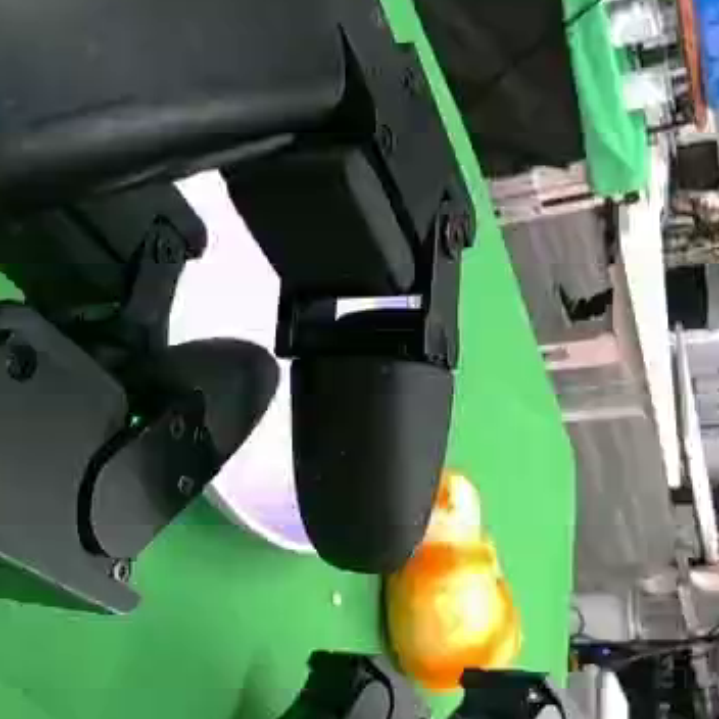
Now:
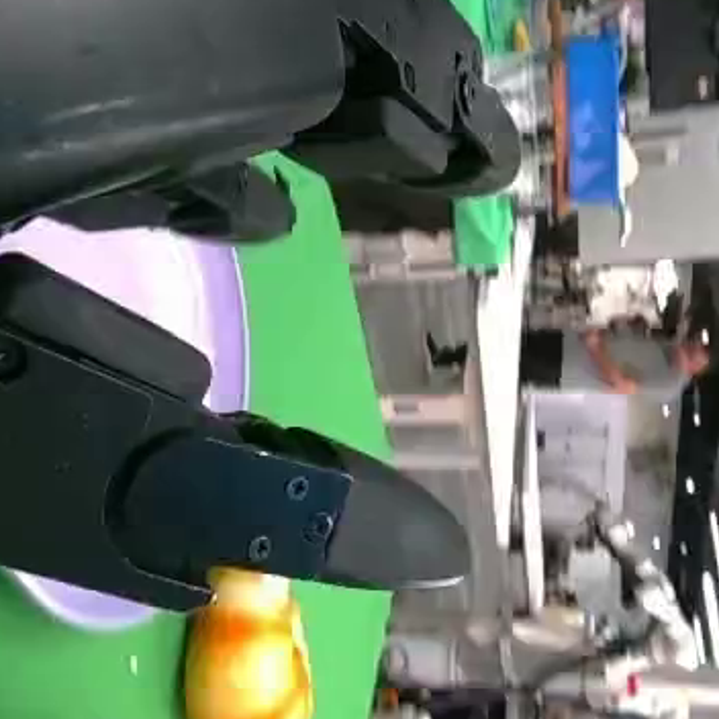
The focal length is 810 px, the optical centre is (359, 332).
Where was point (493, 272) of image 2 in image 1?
[633, 197]
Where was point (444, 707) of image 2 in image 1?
[626, 663]
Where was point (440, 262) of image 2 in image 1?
[575, 195]
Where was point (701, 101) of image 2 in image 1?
out of view
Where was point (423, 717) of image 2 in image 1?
[607, 674]
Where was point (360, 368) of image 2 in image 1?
[514, 299]
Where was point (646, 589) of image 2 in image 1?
out of view
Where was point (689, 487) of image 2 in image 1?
out of view
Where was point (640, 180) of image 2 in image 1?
out of view
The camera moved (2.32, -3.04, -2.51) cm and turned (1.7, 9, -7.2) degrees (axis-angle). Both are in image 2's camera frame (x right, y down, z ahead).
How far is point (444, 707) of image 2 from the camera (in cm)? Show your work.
Same point in image 1: (626, 663)
Lens distortion: small
Without the rotation = (626, 663) rotated by (-1.7, -9, 7.2) degrees = (450, 702)
Parallax in x = 450 - 444 = 6 px, too small to triangulate
Estimated depth ≈ 281.8 cm
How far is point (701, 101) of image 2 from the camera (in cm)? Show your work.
Same point in image 1: out of view, so can't triangulate
Estimated depth ≈ 246.7 cm
